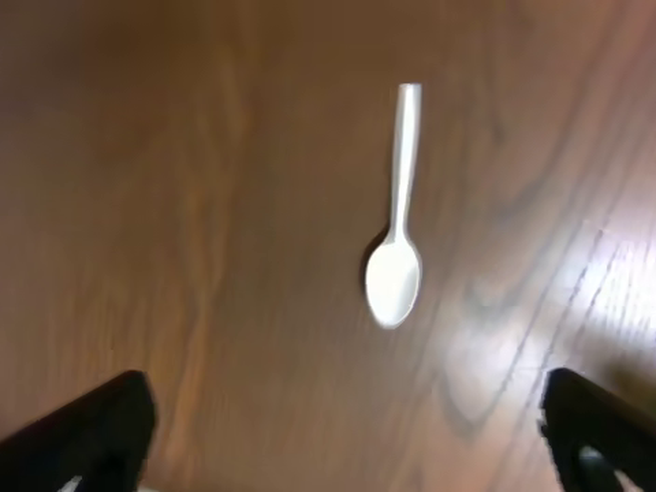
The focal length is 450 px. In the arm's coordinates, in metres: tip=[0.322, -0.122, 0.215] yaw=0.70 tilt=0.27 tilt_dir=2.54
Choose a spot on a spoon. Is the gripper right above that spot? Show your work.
Spoon: at (394, 260)
Going straight down, the gripper lands at: (366, 239)
Gap right in the picture ~ 0.020 m
Gap up in the picture ~ -0.015 m
Picture right, in the arm's axes = (cos(yaw), sin(yaw)) = (cos(0.70), sin(0.70)) = (0.765, 0.644)
Picture up, in the arm's axes = (-sin(yaw), cos(yaw)) = (-0.644, 0.765)
Move = gap right * picture right + gap up * picture up = 0.020 * (0.765, 0.644) + (-0.015) * (-0.644, 0.765) = (0.025, 0.001) m
Target = tip + move = (0.322, -0.122) + (0.025, 0.001) = (0.347, -0.121) m
Length of the move = sqrt(0.025**2 + 0.001**2) = 0.025 m
Lined up (within 0.02 m)? 0.025 >= 0.02, so no
